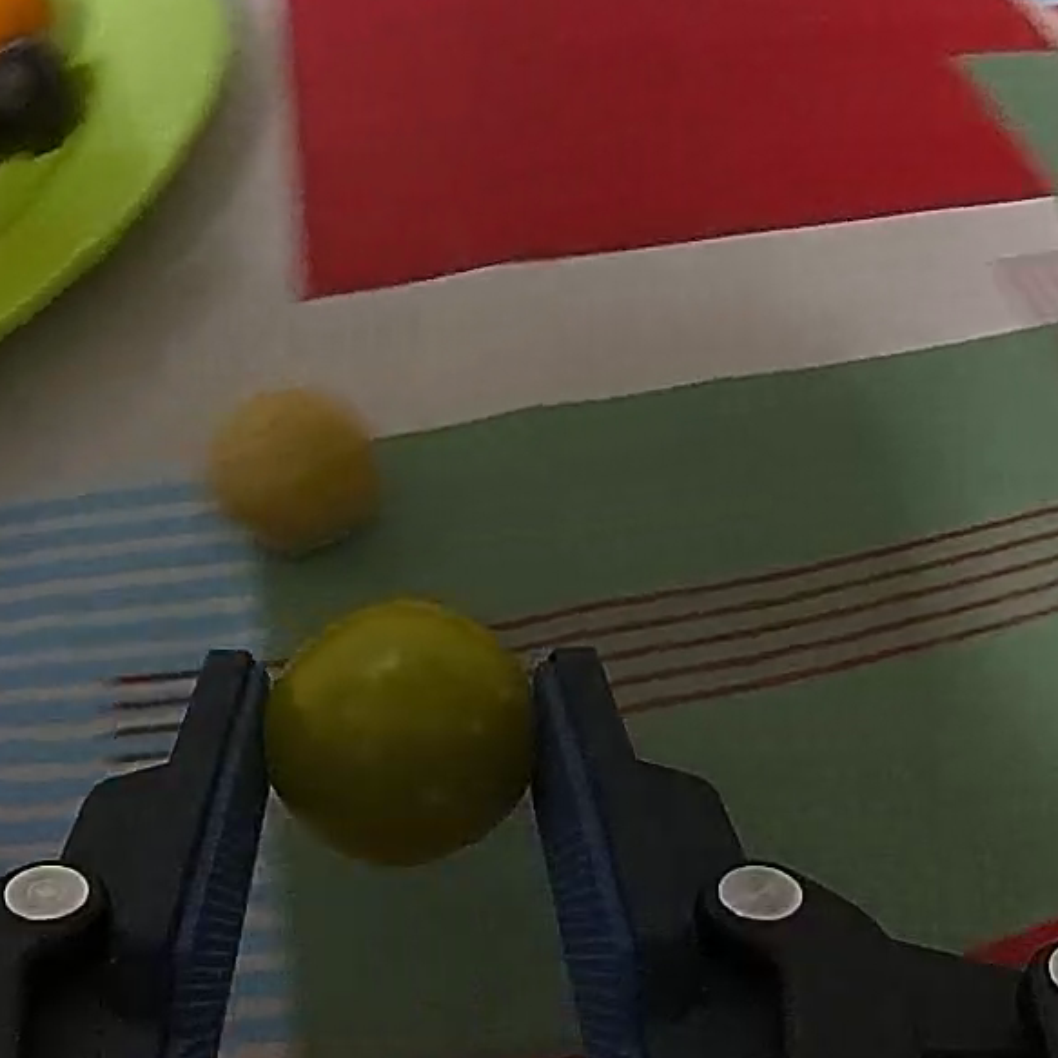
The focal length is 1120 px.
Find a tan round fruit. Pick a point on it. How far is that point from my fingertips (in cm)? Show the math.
Where the fingertips would meet: pixel (409, 687), depth: about 12.9 cm
Tan round fruit: pixel (291, 470), depth: about 17.2 cm
Forward = object depth - fingertip depth = 17.2 - 12.9 = 4.3 cm
Right of the fingertips: about -1.8 cm
Down from the fingertips: about -2.2 cm
Straight-line distance = sqrt(forward^2 + right^2 + down^2) = sqrt(4.3^2 + (-1.8)^2 + (-2.2)^2) = 5.2 cm
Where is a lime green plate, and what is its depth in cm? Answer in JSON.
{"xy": [127, 171], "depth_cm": 22.7}
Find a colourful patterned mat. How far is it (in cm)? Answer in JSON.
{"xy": [657, 80], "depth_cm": 25.8}
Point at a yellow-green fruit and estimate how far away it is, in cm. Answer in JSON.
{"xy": [400, 728], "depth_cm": 10.5}
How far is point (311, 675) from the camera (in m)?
0.11
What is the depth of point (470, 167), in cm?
24.4
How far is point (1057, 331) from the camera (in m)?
0.20
